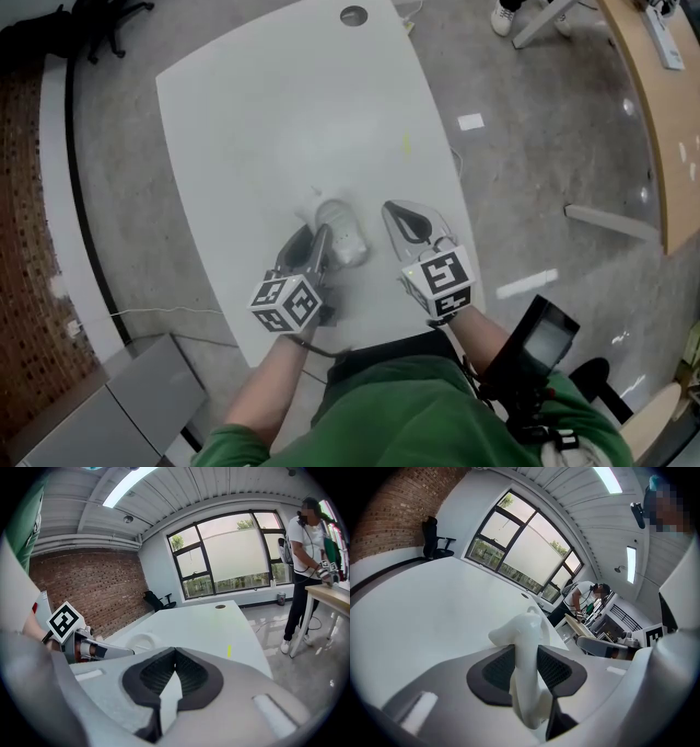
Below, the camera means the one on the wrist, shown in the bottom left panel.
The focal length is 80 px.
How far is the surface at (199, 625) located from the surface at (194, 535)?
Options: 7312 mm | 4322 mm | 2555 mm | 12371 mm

2555 mm

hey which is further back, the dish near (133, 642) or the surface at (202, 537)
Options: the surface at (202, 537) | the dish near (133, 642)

the surface at (202, 537)

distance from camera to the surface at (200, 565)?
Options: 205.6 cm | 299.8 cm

205.6 cm

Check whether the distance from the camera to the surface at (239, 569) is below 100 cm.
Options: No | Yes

No

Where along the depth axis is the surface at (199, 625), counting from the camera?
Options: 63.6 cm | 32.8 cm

32.8 cm

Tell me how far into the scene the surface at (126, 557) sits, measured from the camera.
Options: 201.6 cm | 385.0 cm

201.6 cm

